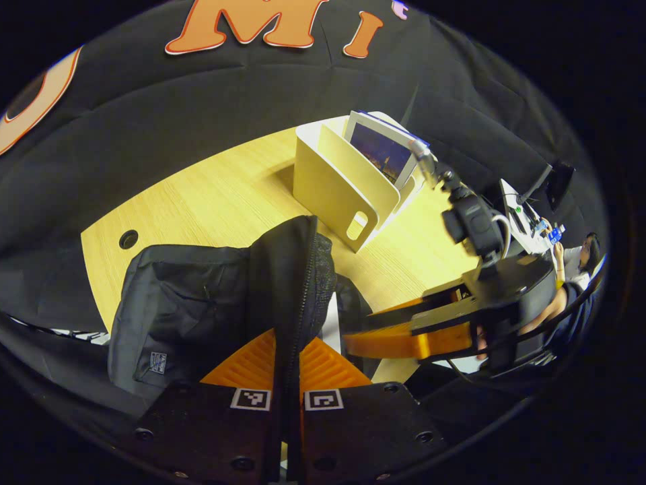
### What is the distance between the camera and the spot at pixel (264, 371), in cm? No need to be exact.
About 8 cm.

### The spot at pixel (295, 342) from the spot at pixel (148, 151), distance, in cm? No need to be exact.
Roughly 55 cm in a straight line.

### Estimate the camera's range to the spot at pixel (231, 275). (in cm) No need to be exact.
Somewhere near 31 cm.

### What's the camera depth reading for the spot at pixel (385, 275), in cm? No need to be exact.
46 cm.

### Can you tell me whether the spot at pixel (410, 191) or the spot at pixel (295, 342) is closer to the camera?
the spot at pixel (295, 342)

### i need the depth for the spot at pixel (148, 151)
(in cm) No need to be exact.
Around 34 cm.

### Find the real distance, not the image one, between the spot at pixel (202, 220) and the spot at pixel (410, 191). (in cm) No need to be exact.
It's about 48 cm.

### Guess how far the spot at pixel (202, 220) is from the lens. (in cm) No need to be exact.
43 cm.

